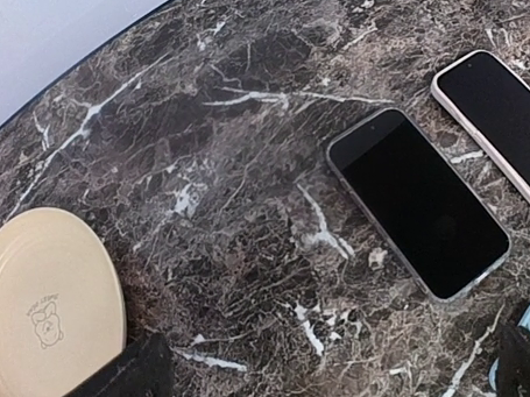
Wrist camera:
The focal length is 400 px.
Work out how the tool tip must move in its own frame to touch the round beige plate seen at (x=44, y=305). left: 0.249 m, then down: 0.150 m, then forward: 0.127 m
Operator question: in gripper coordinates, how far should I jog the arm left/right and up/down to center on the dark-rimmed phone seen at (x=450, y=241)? right: 0.083 m, then down: 0.081 m
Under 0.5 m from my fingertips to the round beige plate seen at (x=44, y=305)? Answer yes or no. yes
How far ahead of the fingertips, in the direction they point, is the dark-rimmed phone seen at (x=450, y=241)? 0.154 m
